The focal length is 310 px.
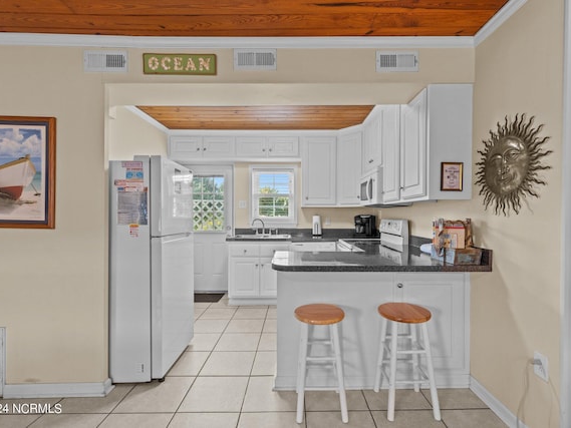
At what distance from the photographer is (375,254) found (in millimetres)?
2776

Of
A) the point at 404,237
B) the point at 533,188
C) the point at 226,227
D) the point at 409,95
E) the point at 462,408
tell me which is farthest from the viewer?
the point at 226,227

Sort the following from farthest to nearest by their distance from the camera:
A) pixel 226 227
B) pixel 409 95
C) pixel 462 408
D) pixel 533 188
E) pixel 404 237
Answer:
pixel 226 227
pixel 404 237
pixel 409 95
pixel 462 408
pixel 533 188

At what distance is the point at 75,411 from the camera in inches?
82.2

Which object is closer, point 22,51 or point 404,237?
point 22,51

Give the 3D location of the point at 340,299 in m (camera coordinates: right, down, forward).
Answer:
(0.40, 0.61, 2.25)

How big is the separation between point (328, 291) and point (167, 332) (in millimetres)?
1324

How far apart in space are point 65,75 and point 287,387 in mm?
2727

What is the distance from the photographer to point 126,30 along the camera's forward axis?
7.07 ft

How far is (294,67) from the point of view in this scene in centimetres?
225

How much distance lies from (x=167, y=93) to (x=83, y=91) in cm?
56

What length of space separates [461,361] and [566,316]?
1003 mm

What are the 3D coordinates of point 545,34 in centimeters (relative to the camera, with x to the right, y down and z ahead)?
(136, -94, 161)

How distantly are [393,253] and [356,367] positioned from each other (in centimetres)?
107

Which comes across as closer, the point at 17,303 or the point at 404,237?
the point at 17,303

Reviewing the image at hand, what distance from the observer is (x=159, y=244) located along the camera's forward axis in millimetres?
2393

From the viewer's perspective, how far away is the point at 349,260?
234 cm

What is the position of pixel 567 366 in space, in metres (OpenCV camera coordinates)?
(1.34, 0.73, 1.46)

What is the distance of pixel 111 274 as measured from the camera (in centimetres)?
237

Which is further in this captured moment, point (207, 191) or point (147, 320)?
point (207, 191)

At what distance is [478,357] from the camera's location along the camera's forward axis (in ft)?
7.16

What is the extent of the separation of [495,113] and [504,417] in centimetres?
190

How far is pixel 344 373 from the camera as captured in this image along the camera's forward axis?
2.26m
